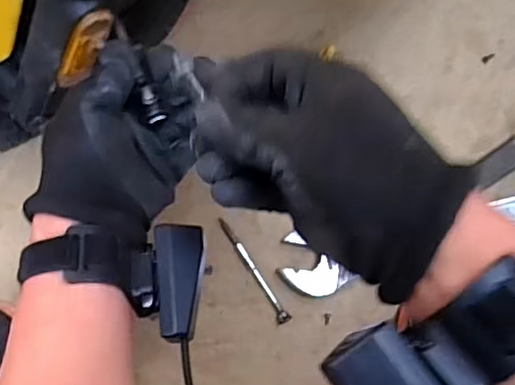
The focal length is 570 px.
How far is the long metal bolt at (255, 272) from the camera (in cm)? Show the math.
Opposite edges: (221, 218), (284, 323)
True span ≈ 14.1 cm
Span in the image = √((284 − 221)² + (323 − 218)²) = 122 px
Depth = focal length × true span ÷ span in the image = 570 × 14.1 ÷ 122 = 65.9 cm
